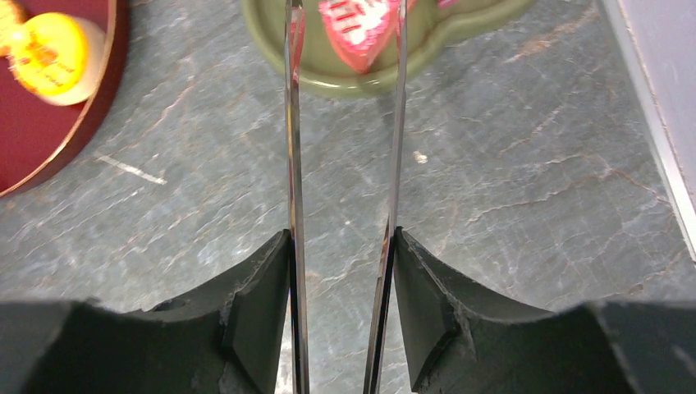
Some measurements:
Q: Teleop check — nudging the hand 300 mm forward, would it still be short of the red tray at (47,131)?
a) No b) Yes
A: a)
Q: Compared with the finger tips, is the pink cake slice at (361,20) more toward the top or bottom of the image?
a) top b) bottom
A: a)
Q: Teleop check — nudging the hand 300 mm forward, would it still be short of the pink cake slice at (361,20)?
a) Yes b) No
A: b)
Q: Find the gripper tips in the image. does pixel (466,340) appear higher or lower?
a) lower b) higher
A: a)
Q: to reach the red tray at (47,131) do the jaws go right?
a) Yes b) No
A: b)
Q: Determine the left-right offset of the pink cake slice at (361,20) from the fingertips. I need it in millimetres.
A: right by 11 mm
